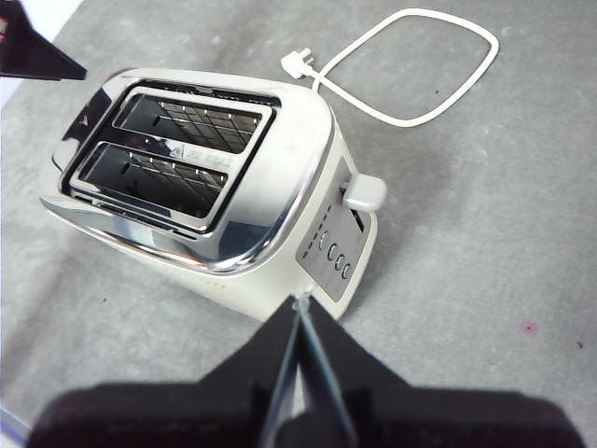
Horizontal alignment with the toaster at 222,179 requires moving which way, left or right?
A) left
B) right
A) left
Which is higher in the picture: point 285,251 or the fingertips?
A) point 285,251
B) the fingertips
A) point 285,251
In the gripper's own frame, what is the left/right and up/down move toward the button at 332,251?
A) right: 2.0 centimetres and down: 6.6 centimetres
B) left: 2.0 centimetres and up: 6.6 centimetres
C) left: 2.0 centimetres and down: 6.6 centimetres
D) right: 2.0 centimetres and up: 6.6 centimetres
A) right: 2.0 centimetres and down: 6.6 centimetres
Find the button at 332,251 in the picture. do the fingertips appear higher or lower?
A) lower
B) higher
A) lower
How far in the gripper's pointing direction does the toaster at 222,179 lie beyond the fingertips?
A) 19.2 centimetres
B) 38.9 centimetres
A) 19.2 centimetres
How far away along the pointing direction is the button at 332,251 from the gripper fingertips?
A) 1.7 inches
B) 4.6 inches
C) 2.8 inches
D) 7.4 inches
D) 7.4 inches
